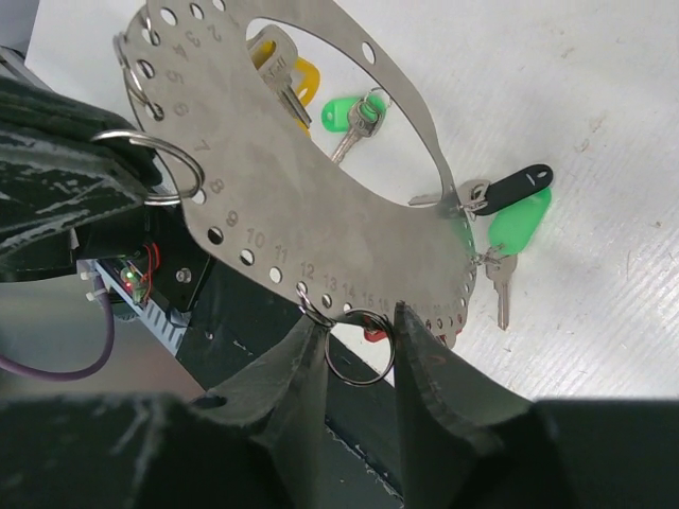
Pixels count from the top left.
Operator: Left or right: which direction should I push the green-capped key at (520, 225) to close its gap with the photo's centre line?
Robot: Left
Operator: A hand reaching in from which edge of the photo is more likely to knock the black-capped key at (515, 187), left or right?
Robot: Right
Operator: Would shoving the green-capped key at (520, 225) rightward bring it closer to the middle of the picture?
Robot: No
